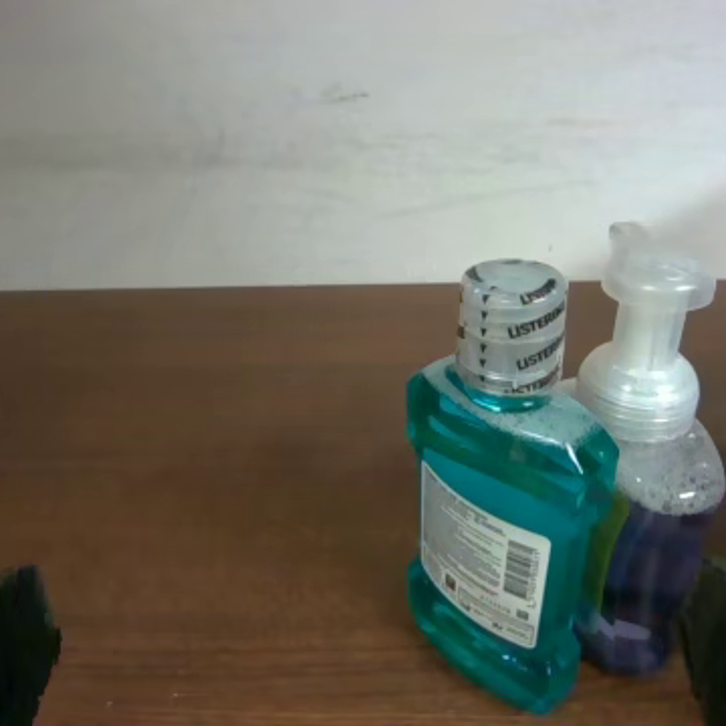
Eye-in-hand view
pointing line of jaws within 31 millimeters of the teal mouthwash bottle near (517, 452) no
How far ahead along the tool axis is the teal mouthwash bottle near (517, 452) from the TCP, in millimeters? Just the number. 96
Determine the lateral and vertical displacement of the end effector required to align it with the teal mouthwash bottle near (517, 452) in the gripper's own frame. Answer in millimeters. right: 44; down: 39
